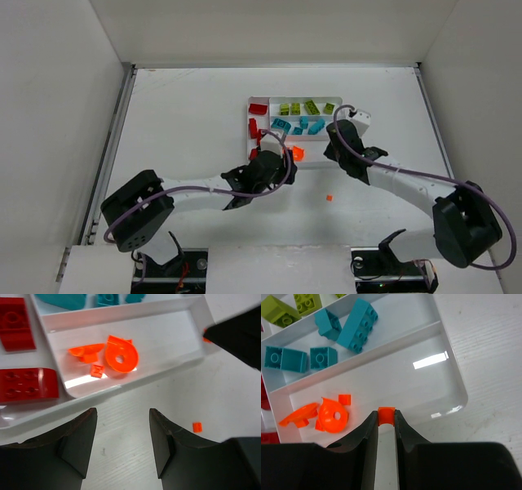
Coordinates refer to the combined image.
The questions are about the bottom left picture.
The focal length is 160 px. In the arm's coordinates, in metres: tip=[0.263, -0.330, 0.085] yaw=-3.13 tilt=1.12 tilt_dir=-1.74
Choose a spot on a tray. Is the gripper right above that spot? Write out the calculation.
Tray: pixel (163, 331)
Going straight down, the gripper lands at: (108, 416)
Gap right in the picture ≈ 0.091 m
Gap up in the picture ≈ 0.146 m
Picture right, in the arm's axes = (cos(yaw), sin(yaw)) = (cos(-3.13), sin(-3.13)) = (-1.000, -0.012)
Picture up, in the arm's axes = (-sin(yaw), cos(yaw)) = (0.012, -1.000)
Move = gap right * picture right + gap up * picture up = 0.091 * (-1.000, -0.012) + 0.146 * (0.012, -1.000) = (-0.089, -0.147) m
New position = tip + move = (0.263, -0.330) + (-0.089, -0.147) = (0.174, -0.477) m
Distance to move = sqrt((-0.089)^2 + (-0.147)^2) = 0.172 m
Lined up (within 0.02 m)? 0.172 >= 0.02, so no
